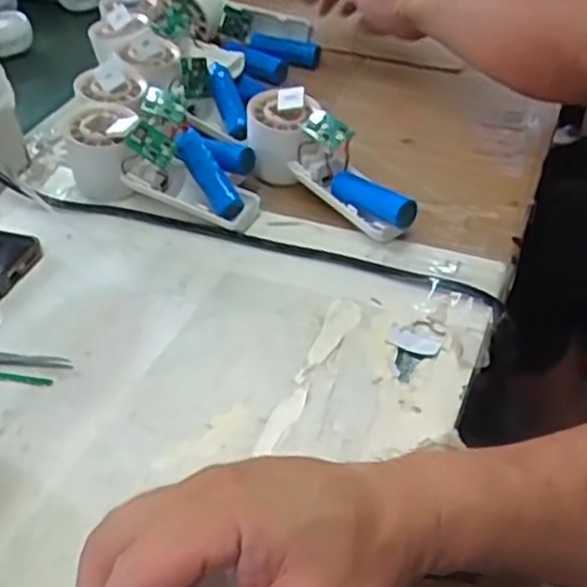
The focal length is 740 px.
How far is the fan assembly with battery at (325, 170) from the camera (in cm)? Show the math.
Edge pixels: (247, 104), (401, 237)
Actual span ≈ 15.2 cm
Span in pixels = √((401 − 247)² + (237 − 104)²) = 203 px
Depth = focal length × actual span / span in pixels = 740 × 15.2 / 203 = 55.4 cm
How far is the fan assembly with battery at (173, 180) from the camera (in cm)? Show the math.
Edge pixels: (106, 130), (253, 223)
Actual span ≈ 13.3 cm
Span in pixels = √((253 − 106)² + (223 − 130)²) = 174 px
Depth = focal length × actual span / span in pixels = 740 × 13.3 / 174 = 56.6 cm
